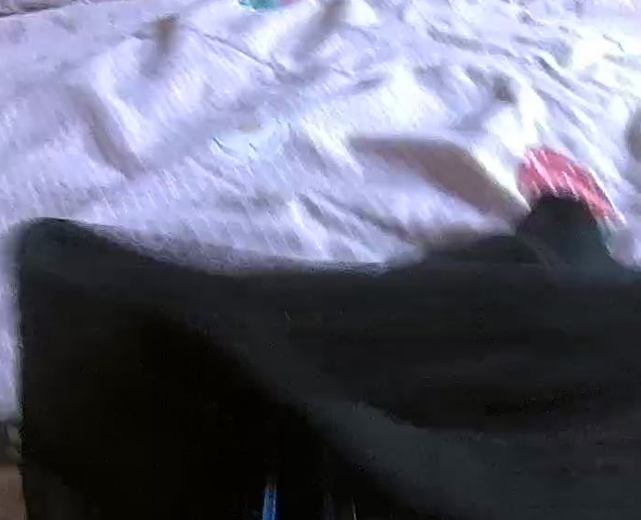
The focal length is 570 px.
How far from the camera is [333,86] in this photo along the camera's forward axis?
0.939 feet

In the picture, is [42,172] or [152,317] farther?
[42,172]

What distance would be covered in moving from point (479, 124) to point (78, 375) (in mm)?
220

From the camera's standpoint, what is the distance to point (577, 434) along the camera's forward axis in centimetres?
14.7

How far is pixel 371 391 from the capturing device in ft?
0.49

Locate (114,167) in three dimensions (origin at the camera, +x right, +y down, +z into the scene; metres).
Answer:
(-0.083, -0.039, 0.221)

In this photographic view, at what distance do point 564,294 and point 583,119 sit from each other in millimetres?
179

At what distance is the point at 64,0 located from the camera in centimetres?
33.6

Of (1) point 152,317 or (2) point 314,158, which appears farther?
(2) point 314,158

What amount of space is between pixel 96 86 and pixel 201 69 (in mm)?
56

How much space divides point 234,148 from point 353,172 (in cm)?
5.0

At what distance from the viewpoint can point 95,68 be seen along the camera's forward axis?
27.4 cm

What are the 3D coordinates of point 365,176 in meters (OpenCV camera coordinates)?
(0.018, -0.034, 0.230)

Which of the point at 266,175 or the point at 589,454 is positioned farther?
the point at 266,175

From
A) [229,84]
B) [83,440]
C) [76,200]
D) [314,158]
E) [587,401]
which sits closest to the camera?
[83,440]

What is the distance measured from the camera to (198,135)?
23.9 cm

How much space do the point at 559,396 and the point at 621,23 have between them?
444 mm

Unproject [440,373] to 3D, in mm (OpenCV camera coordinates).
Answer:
(33, 31, 153)

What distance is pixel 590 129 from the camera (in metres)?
0.30

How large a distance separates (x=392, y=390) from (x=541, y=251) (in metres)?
0.08

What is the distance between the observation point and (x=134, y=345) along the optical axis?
12.7cm

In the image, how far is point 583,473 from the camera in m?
0.14

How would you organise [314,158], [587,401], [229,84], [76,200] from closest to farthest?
1. [587,401]
2. [76,200]
3. [314,158]
4. [229,84]
